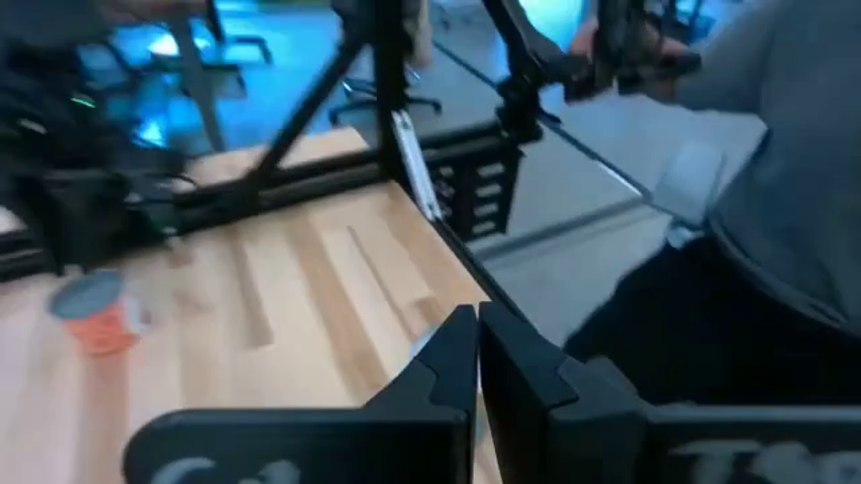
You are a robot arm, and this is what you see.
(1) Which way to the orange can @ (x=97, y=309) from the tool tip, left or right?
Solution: left
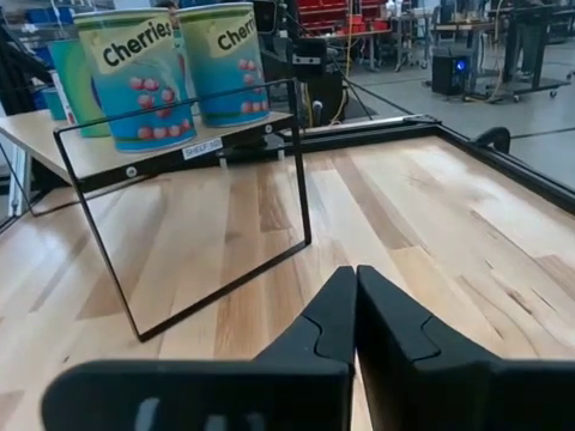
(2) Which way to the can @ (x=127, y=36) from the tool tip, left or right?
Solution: left
